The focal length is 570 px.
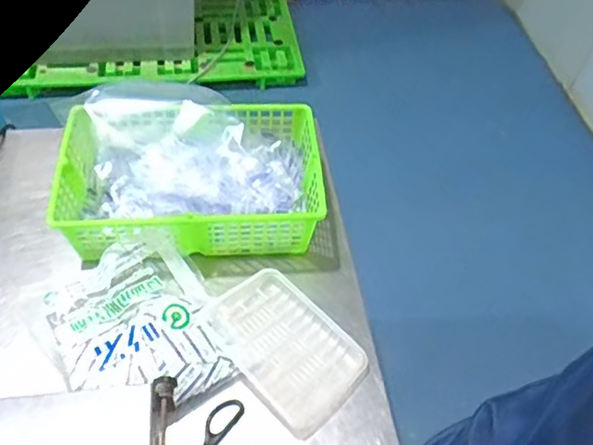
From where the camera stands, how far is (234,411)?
2.148 feet

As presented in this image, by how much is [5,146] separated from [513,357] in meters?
1.256

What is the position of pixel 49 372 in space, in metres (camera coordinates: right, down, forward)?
(-0.287, 0.174, 0.663)

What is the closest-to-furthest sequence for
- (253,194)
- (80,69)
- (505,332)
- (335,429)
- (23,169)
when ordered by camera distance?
(335,429) → (253,194) → (23,169) → (505,332) → (80,69)

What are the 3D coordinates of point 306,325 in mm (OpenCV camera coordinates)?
(12, 132, 724)

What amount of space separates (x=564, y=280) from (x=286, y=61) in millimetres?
1454

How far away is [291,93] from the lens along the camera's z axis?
7.486ft

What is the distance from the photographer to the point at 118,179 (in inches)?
32.07

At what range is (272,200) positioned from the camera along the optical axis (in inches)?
31.87

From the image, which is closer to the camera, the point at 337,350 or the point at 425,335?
the point at 337,350

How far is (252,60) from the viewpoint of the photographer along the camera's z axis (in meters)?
2.366

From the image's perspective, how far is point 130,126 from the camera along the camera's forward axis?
0.866 m

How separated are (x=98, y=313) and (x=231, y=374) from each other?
18.3cm

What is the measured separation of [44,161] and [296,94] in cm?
147.9

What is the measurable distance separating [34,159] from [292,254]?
1.509ft

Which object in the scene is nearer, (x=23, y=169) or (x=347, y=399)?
(x=347, y=399)

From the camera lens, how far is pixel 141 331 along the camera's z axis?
66.4 cm

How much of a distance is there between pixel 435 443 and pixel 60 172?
571 mm

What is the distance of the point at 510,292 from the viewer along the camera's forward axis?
1.446 metres

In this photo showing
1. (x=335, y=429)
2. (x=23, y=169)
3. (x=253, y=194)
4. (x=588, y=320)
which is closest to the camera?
(x=335, y=429)

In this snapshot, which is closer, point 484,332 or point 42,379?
point 42,379

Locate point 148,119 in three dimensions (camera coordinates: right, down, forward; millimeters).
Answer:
(-223, -154, 857)

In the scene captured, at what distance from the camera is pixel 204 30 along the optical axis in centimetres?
262.9
